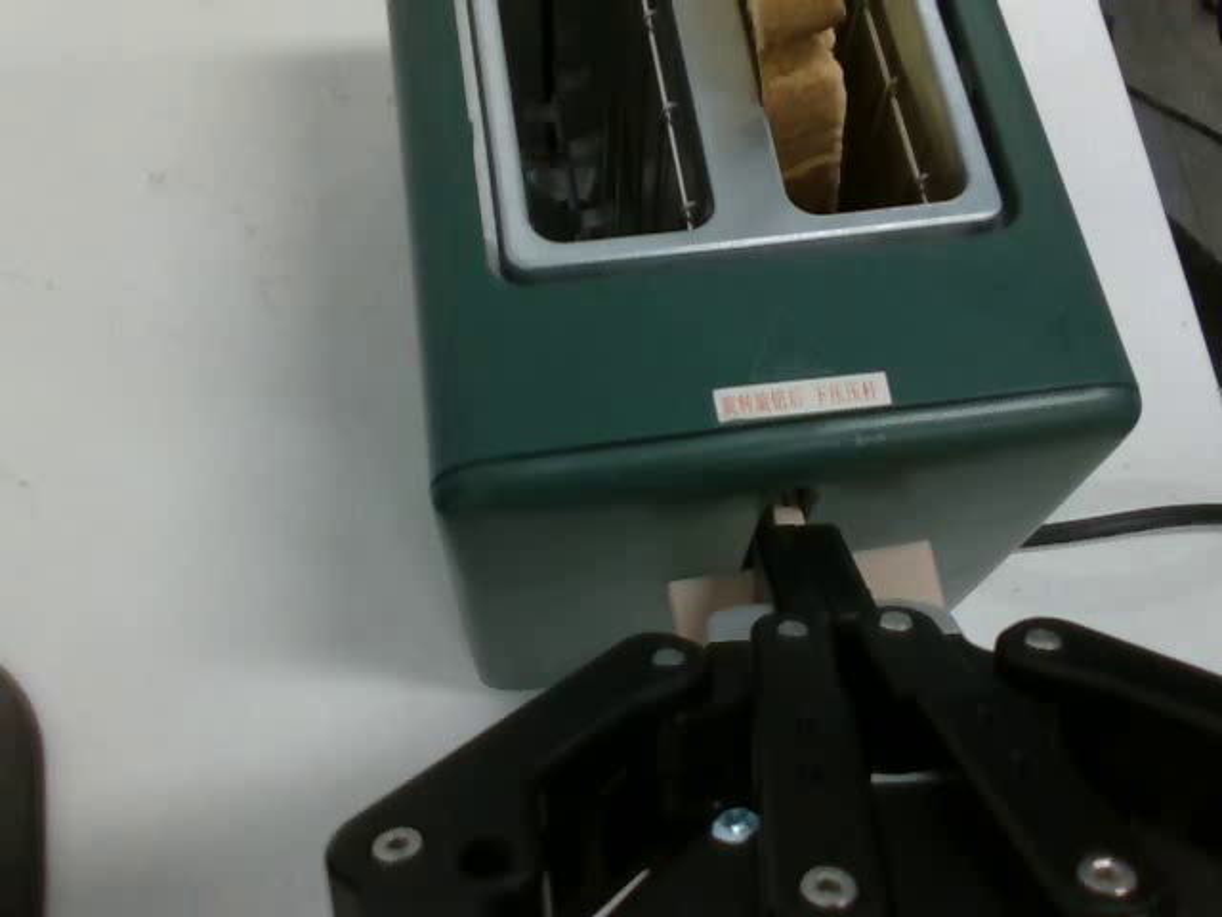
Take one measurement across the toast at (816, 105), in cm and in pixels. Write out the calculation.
Physical size ≈ 1.6 cm
Edges: (764, 107), (845, 105)
Size in pixels = √((845 − 764)² + (107 − 105)²) = 81 px
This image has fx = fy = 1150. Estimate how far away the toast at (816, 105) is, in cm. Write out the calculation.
Depth = focal length × physical size ÷ size in pixels = 1150 × 1.6 ÷ 81 = 22.7 cm
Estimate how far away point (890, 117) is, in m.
0.243
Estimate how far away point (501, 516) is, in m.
0.194
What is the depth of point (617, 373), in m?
0.196
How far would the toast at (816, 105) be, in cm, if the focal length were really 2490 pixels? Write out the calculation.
Depth = focal length × physical size ÷ size in pixels = 2490 × 1.6 ÷ 81 = 49.2 cm
